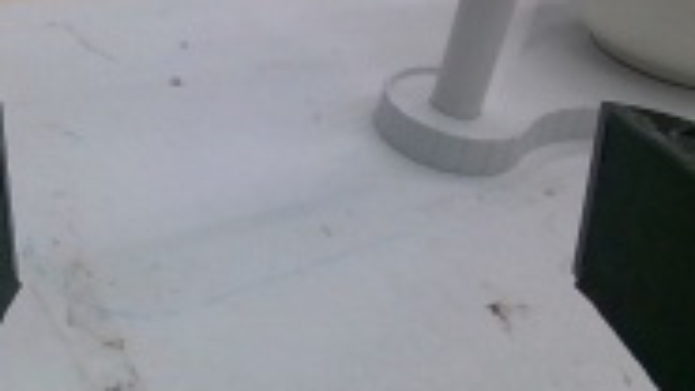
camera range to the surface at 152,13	14.6 inches
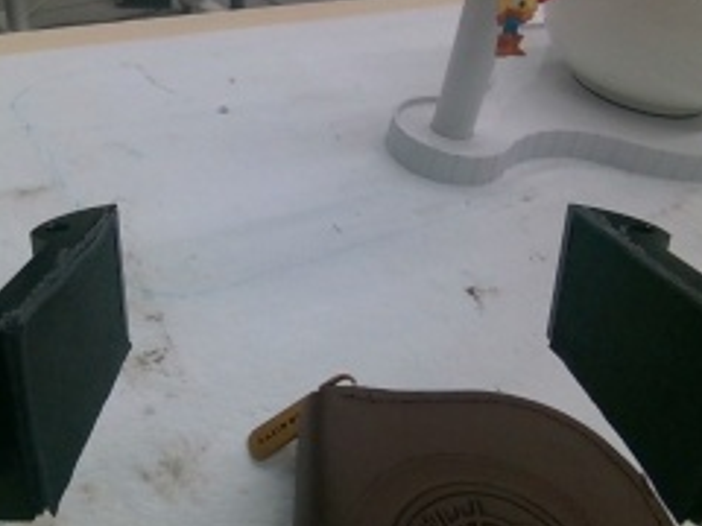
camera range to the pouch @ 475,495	5.6 inches
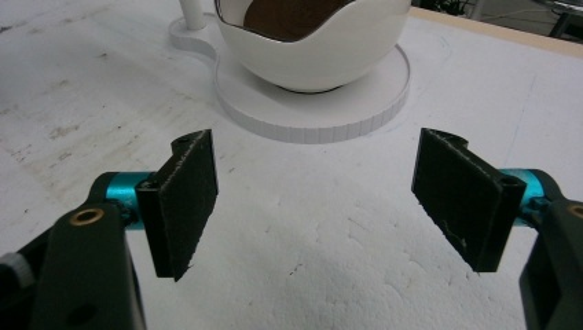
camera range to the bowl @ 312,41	6.6 inches
